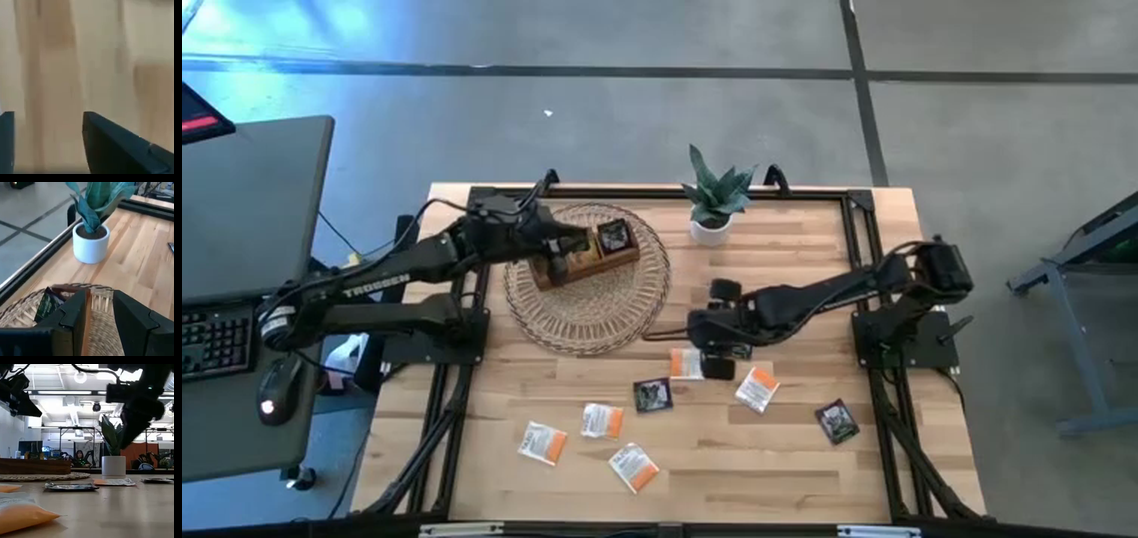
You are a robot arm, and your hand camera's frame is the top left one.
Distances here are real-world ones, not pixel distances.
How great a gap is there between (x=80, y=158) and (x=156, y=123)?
0.066 m

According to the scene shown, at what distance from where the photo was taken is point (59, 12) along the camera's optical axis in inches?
7.37

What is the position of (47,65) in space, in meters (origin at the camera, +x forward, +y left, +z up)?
(0.182, 0.028, 0.015)

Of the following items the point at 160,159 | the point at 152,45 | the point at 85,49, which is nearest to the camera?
the point at 160,159

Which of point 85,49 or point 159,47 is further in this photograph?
point 159,47

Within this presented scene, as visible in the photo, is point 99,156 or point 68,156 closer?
point 99,156

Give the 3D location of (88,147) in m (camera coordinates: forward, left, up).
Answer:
(0.102, 0.000, -0.023)

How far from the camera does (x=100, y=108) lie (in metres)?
0.198

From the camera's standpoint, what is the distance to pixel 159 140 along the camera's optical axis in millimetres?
218

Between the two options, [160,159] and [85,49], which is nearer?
[160,159]

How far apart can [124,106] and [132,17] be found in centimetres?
6.9

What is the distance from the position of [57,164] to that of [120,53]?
0.095 meters

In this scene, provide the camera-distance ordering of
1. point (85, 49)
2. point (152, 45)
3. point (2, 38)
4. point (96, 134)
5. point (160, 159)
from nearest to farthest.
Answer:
point (160, 159) → point (96, 134) → point (2, 38) → point (85, 49) → point (152, 45)

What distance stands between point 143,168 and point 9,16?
14.1cm

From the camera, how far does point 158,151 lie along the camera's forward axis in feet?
0.257

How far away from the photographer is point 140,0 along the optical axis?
21.5cm

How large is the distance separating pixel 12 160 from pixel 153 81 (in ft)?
0.494

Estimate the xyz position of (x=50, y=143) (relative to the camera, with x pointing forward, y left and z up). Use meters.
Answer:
(0.181, 0.026, -0.039)

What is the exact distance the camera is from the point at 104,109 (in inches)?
7.83

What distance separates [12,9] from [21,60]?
0.036 m

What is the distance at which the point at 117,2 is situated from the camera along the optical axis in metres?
0.207

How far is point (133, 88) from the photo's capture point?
0.210 metres

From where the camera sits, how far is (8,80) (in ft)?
0.557
